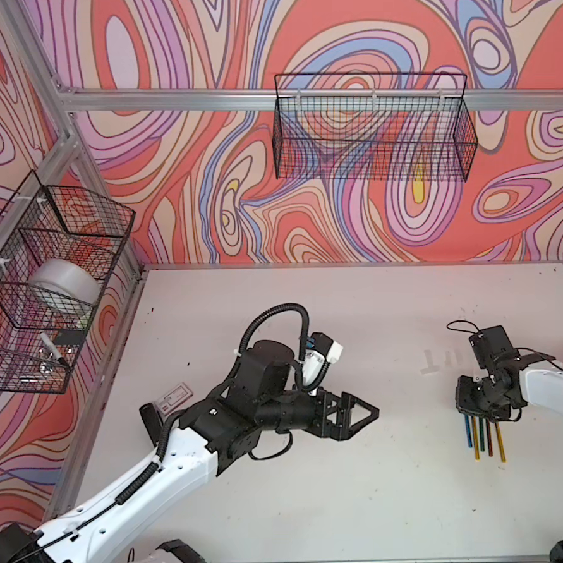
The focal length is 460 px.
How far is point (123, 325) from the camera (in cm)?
115.9
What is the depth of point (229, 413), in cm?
58.0
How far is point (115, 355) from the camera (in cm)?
108.5
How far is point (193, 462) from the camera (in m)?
0.513
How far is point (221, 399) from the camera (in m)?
0.615
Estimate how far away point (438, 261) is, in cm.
125.4
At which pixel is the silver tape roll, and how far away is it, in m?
(71, 289), 0.739 m
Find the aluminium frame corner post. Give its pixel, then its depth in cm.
(134, 261), 122.3 cm
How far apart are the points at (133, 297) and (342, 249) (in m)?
0.564
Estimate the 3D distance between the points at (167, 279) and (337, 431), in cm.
80.1
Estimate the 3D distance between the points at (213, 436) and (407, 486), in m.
0.468
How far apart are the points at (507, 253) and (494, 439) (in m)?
0.550
